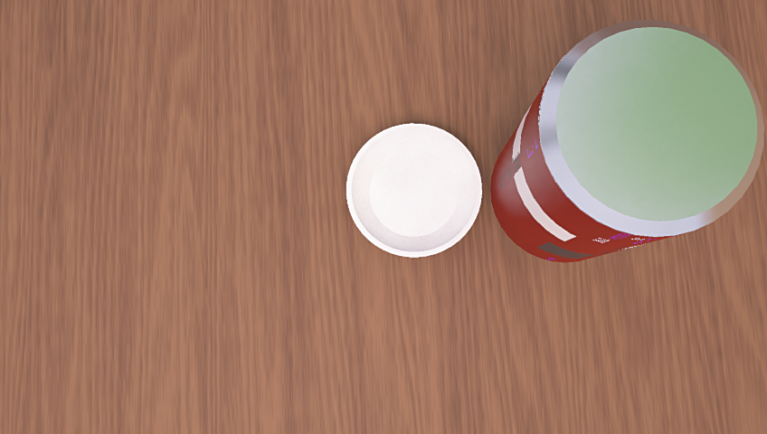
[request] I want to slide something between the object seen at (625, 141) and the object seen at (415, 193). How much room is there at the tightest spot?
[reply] roughly 5 millimeters
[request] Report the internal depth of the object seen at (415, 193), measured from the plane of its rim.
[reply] roughly 8 millimeters
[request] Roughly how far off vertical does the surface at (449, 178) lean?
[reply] roughly 89 deg
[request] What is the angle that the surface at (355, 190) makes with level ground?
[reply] roughly 50 deg
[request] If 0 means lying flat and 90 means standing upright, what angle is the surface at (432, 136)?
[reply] roughly 51 deg
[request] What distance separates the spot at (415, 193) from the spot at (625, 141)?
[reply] roughly 133 millimeters
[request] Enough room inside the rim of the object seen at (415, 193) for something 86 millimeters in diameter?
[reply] no
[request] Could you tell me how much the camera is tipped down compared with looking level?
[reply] roughly 82 deg
